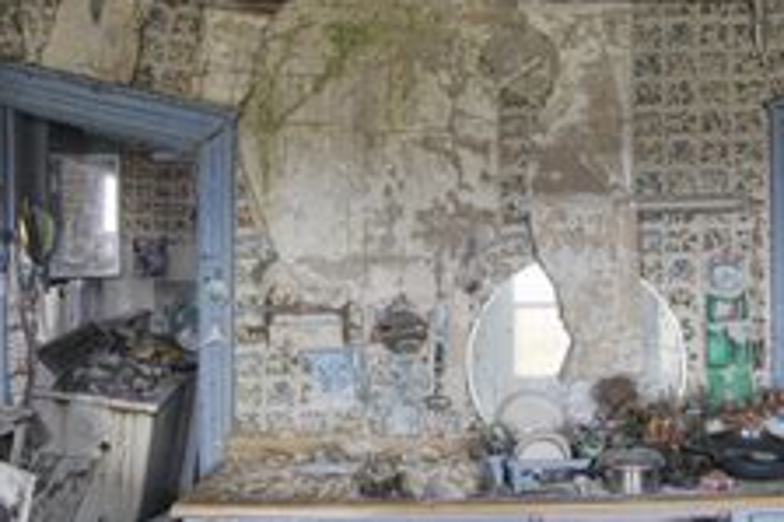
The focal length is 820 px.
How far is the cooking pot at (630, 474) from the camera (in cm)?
298.0
